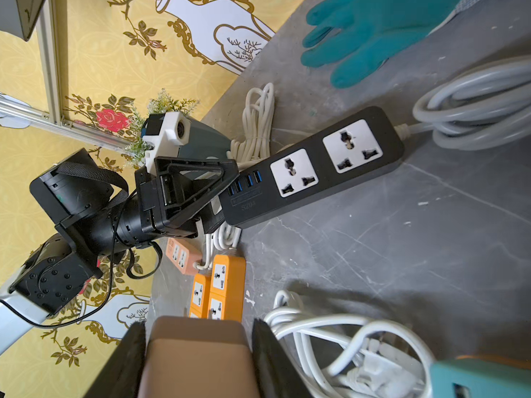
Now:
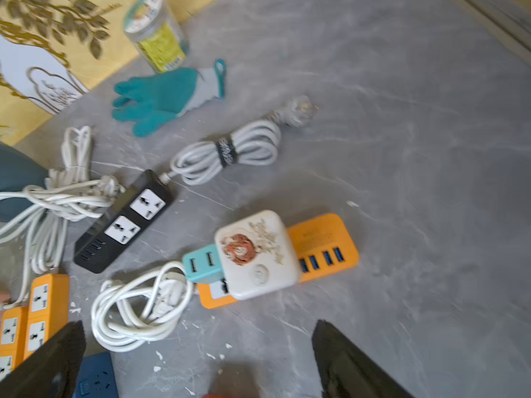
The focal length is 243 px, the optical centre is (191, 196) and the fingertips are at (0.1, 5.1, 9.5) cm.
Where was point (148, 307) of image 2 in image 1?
[339, 364]
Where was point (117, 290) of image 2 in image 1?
[298, 317]
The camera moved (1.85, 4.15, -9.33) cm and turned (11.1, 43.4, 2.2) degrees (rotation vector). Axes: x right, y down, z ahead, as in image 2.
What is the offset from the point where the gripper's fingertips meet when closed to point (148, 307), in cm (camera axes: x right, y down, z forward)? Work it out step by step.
Same point in image 1: (339, 364)
Lens distortion: small
Corrected for the turn = (339, 364) rotated by (-11.1, -43.4, -2.2) degrees = (152, 408)
Disparity in y = 408 - 307 = 101 px
Pixels from centre = 408 - 196 = 212 px
Depth = (focal length × move down - pixels from centre × move ahead) / disparity = (243 × 4.15 - 212 × (-9.33)) / 101 = (1008.45 - (-1977.96)) / 101 = 2986.41 / 101 = 29.6 cm
Right of the camera ≈ -5.3 cm
Down from the camera ≈ 12.6 cm
Offset = (right, down, depth) - fingertips = (-5.3, 12.6, 29.6) - (0.1, 5.1, 9.5) = (-5.4, 7.5, 20.1) cm
Between the fingers? no
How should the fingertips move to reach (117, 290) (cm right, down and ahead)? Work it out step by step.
Same point in image 1: (298, 317)
Lens distortion: small
Corrected for the turn = (298, 317) rotated by (-11.1, -43.4, -2.2) degrees = (111, 377)
Disparity in y = 377 - 290 = 87 px
Pixels from centre = 377 - 196 = 181 px
Depth = (focal length × move down - pixels from centre × move ahead) / disparity = (243 × 4.15 - 181 × (-9.33)) / 87 = (1008.45 - (-1688.73)) / 87 = 2697.18 / 87 = 31.0 cm
Right of the camera ≈ -9.5 cm
Down from the camera ≈ 11.2 cm
Offset = (right, down, depth) - fingertips = (-9.5, 11.2, 31.0) - (0.1, 5.1, 9.5) = (-9.6, 6.1, 21.5) cm
Between the fingers? no
